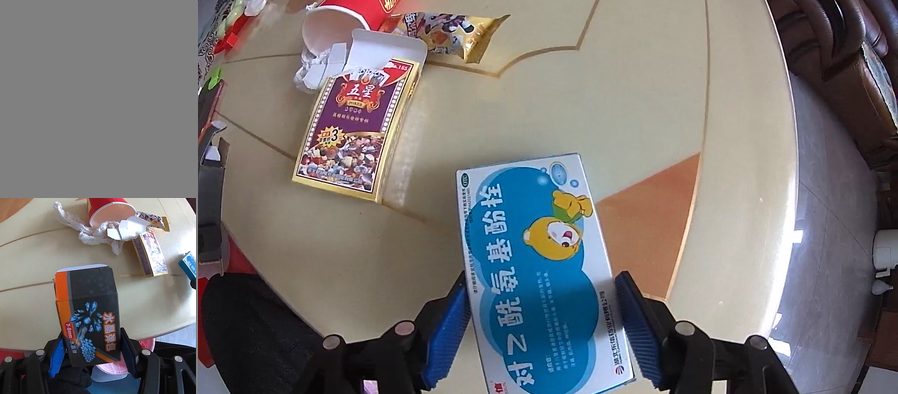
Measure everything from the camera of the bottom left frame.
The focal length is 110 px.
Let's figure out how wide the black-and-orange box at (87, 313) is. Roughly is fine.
around 5cm
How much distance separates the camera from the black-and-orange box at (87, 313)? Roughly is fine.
around 9cm
